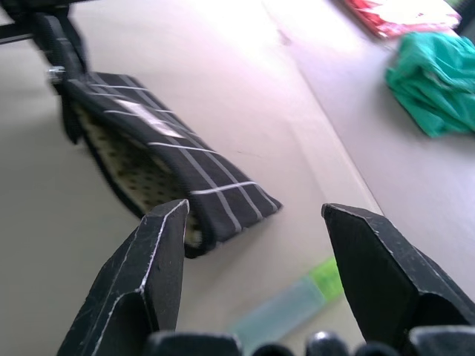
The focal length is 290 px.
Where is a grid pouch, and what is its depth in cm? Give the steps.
Position in the image: (111, 118)
Edges: (64, 86), (237, 234)
Span in pixels = √((237 - 64)² + (234 - 86)²) = 228 px
Actual span ≈ 15.2 cm
Depth = focal length × actual span / span in pixels = 290 × 15.2 / 228 = 19.3 cm
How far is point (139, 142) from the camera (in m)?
0.181
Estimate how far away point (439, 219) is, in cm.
29.2
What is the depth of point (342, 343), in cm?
5.3
